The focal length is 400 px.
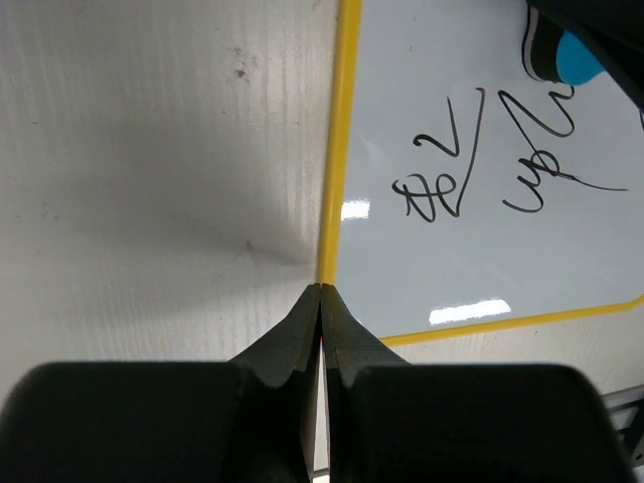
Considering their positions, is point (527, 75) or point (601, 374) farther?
point (601, 374)

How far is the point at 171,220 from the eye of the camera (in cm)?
13.6

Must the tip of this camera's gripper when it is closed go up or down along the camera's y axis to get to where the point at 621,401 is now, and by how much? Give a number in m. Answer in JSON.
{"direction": "down", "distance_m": 0.097}

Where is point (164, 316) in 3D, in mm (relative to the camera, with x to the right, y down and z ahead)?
(-61, 26, 150)

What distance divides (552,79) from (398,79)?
5.5 centimetres

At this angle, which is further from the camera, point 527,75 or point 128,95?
point 527,75

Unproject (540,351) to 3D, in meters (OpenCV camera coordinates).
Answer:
(0.130, 0.062, 0.235)

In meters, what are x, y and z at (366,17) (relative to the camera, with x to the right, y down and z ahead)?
(0.014, -0.075, 0.127)

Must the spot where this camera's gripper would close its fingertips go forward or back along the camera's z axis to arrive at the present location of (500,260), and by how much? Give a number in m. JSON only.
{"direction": "forward", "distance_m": 0.043}

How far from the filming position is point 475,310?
7.92 inches

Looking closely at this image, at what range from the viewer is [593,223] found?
20.1cm

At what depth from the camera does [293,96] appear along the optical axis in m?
0.131

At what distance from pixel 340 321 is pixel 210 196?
66 millimetres

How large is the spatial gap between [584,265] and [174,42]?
0.724ft

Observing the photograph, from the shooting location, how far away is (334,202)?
0.151 meters

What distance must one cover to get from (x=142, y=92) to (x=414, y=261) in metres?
0.123

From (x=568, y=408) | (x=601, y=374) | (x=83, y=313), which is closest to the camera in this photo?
(x=568, y=408)

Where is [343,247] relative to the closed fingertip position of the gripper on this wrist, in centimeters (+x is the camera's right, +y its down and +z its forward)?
(1.0, -1.7, 1.2)

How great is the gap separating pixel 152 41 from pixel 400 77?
8.1cm

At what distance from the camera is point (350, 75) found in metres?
0.133

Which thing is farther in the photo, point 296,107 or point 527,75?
point 527,75

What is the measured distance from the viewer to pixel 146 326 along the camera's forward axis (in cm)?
15.0

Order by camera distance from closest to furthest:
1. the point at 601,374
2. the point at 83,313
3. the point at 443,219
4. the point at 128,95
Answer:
the point at 128,95, the point at 83,313, the point at 443,219, the point at 601,374

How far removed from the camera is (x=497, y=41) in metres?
0.144

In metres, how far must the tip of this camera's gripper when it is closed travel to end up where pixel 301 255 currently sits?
0.018

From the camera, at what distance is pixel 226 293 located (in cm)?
15.4

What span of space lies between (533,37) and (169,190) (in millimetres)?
136
